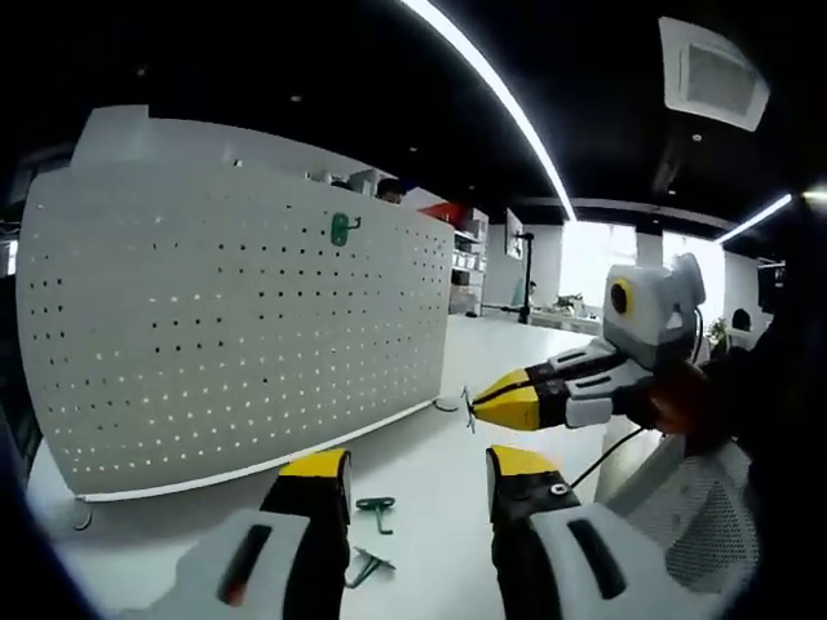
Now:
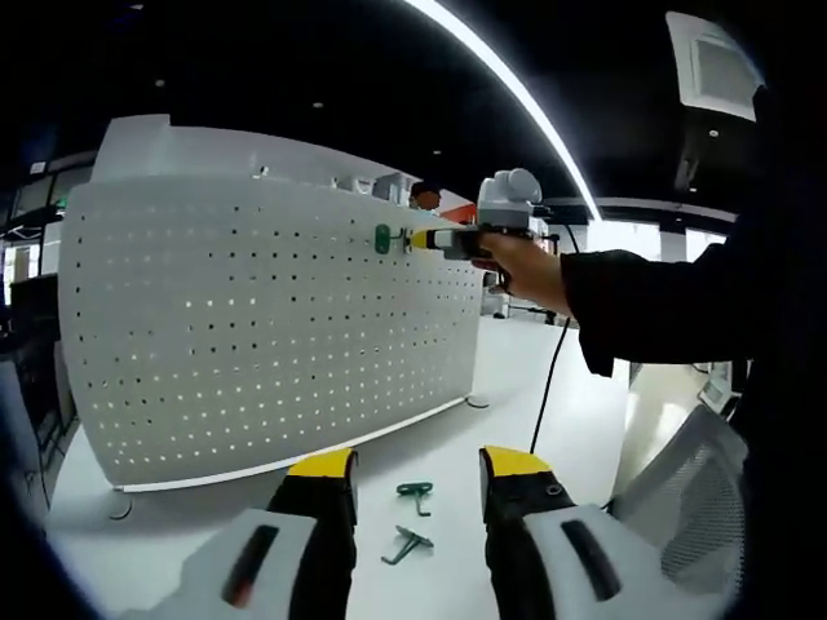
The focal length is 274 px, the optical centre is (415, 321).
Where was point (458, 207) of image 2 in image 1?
[432, 205]
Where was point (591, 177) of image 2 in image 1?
[568, 178]
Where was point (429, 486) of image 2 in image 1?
[391, 501]
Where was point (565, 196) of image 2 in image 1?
[540, 196]
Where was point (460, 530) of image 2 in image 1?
[426, 549]
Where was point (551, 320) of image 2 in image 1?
[524, 320]
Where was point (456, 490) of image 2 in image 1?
[420, 504]
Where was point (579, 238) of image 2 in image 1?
[553, 238]
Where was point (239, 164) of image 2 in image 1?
[214, 157]
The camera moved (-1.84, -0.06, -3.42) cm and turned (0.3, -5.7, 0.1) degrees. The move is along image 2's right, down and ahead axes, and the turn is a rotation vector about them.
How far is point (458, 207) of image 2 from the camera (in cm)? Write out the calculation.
Same point in image 1: (432, 205)
Lens distortion: too large to triangulate
Estimated depth ≈ 441.2 cm
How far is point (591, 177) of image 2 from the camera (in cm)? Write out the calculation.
Same point in image 1: (568, 178)
Lens distortion: too large to triangulate
Estimated depth ≈ 313.0 cm
